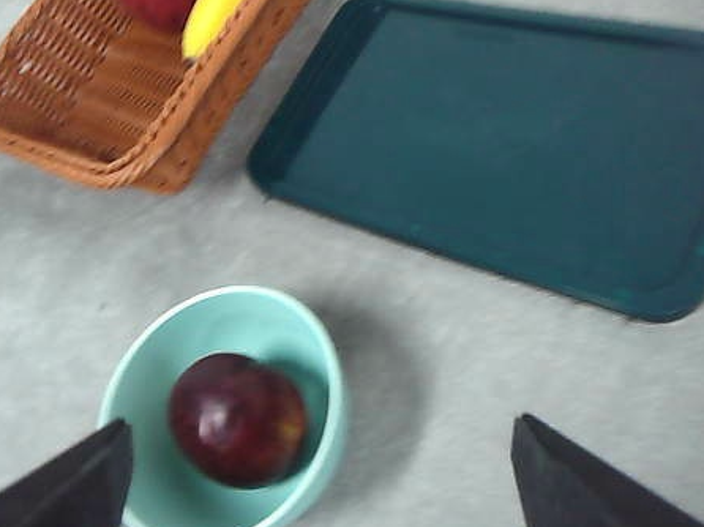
### Which way and how far, on each of its three axes, should the hand travel to reach the teal bowl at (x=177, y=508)? (in centimeters) Just the number. Count right and up and forward as positive.
-6.7, -14.8, +16.0

### Determine the left-right offset of the plum at (x=237, y=412) from the fingertips. (in centimeters) Just the number. Positive means right.
-3.7

### Would moving the gripper 40cm in its pointing direction leave it still before the plum at (x=237, y=412)? Answer yes or no.
No

